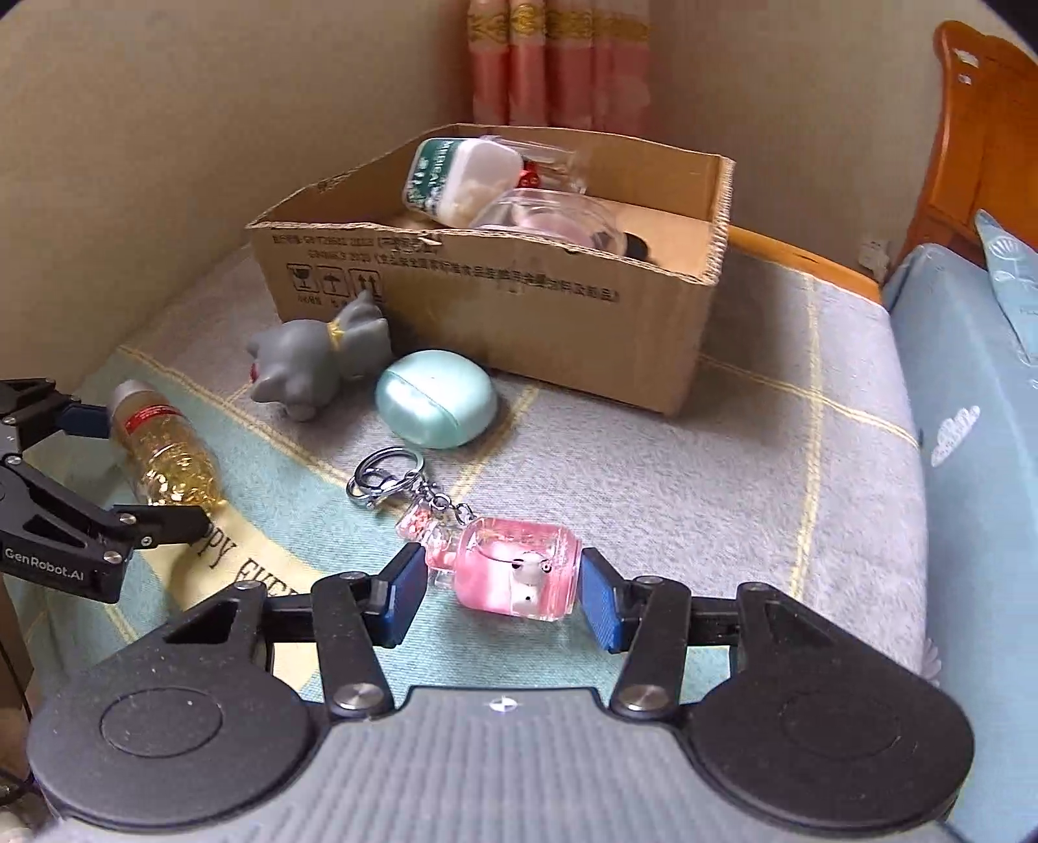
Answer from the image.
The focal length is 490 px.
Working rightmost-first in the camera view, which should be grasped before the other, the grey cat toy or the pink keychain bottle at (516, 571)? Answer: the pink keychain bottle
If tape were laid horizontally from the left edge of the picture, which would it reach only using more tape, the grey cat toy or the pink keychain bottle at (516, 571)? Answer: the pink keychain bottle
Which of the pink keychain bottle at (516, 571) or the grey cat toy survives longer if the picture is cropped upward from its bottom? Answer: the grey cat toy
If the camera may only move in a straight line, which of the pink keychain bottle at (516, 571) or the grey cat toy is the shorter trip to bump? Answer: the pink keychain bottle
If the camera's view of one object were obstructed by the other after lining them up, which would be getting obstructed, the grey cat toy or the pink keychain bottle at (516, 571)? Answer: the grey cat toy
